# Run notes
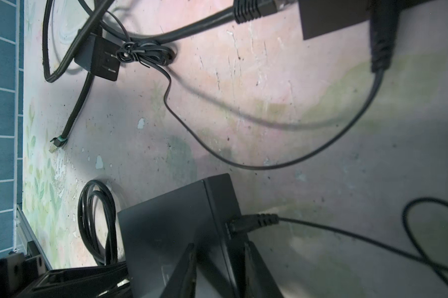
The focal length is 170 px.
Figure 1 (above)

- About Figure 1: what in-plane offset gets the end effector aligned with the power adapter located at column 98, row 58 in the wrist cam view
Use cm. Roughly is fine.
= 12 left / 9 up
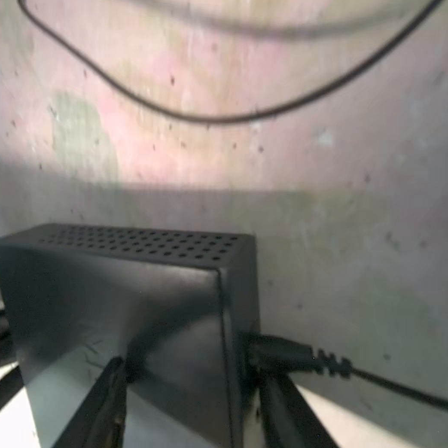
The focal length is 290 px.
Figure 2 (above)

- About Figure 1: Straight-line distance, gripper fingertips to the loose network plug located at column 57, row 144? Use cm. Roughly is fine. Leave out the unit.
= 32
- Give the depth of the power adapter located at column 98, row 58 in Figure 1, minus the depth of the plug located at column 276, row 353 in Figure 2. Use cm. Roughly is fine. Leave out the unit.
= 9
